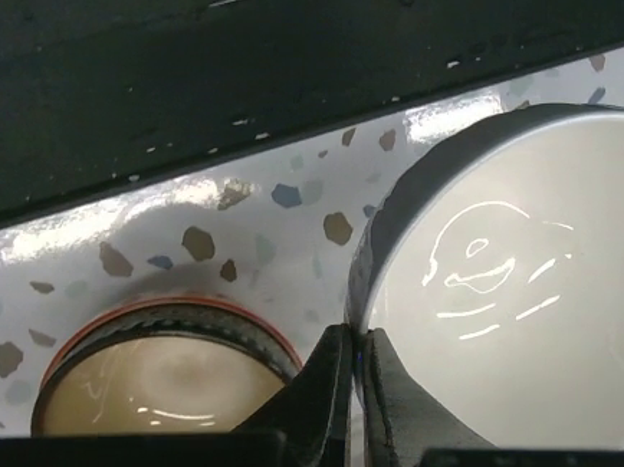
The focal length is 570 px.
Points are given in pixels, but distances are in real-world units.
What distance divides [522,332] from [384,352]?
8.7 centimetres

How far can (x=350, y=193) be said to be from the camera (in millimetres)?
291

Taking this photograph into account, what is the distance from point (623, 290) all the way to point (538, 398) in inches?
1.77

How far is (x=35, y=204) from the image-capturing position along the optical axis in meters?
0.266

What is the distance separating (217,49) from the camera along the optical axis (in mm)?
255

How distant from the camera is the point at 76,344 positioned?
223 mm

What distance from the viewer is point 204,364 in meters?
0.274

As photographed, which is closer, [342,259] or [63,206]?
[63,206]

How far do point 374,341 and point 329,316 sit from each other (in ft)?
0.609

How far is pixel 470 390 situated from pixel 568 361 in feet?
0.114

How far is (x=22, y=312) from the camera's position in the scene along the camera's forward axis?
0.282 m

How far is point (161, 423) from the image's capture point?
0.913ft

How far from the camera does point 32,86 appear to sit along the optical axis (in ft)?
0.811

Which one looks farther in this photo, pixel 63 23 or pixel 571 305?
pixel 63 23

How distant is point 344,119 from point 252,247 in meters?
0.079

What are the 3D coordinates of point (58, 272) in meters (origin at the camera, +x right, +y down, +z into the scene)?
(-0.120, 0.019, 0.279)

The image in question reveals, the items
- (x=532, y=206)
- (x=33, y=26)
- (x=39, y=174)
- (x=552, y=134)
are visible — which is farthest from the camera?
(x=39, y=174)

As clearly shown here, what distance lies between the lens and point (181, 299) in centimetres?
23.6

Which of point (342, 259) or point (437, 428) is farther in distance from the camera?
point (342, 259)

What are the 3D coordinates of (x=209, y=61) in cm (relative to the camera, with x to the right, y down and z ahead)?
(-4.4, -7.5, 25.6)

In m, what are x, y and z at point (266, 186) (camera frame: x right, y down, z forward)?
(-0.022, -0.023, 0.283)

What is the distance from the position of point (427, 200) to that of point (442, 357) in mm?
78

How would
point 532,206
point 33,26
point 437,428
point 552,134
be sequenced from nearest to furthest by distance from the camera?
point 437,428 < point 552,134 < point 532,206 < point 33,26
